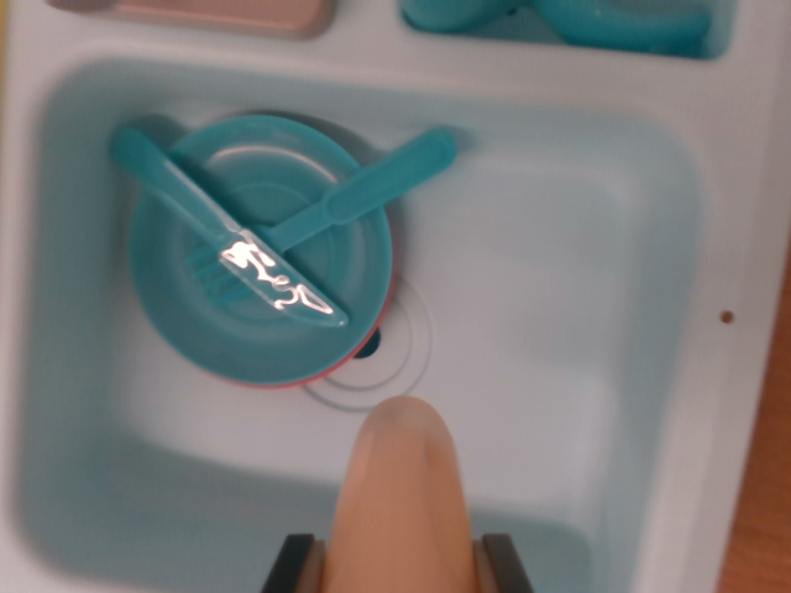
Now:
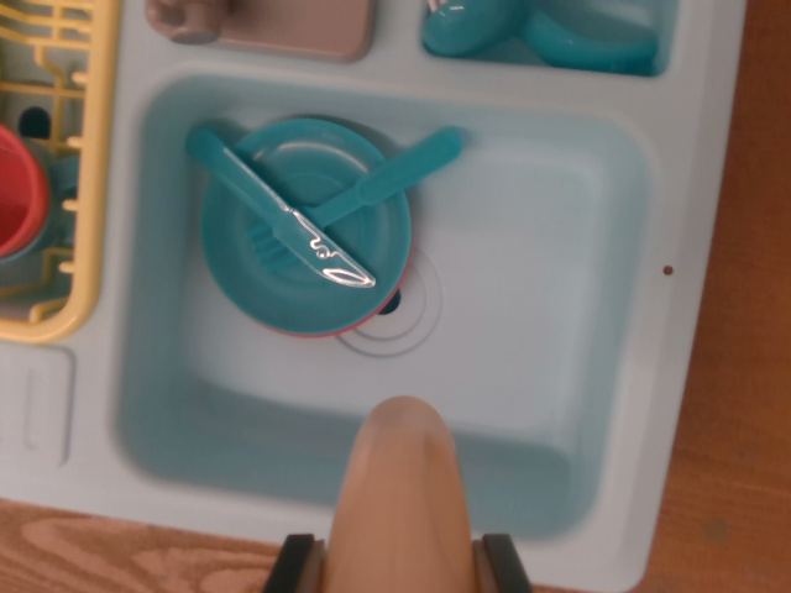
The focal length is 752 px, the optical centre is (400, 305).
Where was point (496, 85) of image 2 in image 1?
[499, 71]
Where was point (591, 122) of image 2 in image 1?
[625, 120]
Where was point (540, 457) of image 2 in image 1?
[554, 538]
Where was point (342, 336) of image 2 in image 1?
[310, 386]
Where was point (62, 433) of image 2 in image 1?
out of view
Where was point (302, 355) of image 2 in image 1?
[258, 408]
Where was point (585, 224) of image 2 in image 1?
[610, 248]
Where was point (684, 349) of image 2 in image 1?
[746, 418]
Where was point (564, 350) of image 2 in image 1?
[583, 404]
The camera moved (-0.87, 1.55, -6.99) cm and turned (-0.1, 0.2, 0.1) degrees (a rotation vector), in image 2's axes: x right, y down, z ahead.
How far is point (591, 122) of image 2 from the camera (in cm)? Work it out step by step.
Same point in image 1: (625, 120)
Lens distortion: small
Without the rotation = (625, 120) rotated by (0.1, -0.2, -0.1) degrees = (622, 118)
Parallax in x = 622 − 591 = 31 px
Pixels from centre = 622 − 400 = 222 px
Depth = (focal length × move right − pixels from centre × move ahead) ÷ parallax = (752 × (-0.87) − 222 × (-6.99)) ÷ 31 = (-654.24 − (-1551.78)) ÷ 31 = 897.54 ÷ 31 = 29.0 cm
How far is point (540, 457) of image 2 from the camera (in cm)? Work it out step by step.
Same point in image 1: (554, 538)
Lens distortion: small
Without the rotation = (554, 538) rotated by (0.1, -0.2, -0.1) degrees = (552, 536)
Parallax in y = 536 − 457 = 79 px
Pixels from centre = 536 − 305 = 231 px
Depth = (focal length × move down − pixels from centre × move ahead) ÷ parallax = (752 × 1.55 − 231 × (-6.99)) ÷ 79 = (1165.6 − (-1614.69)) ÷ 79 = 2780.29 ÷ 79 = 35.2 cm
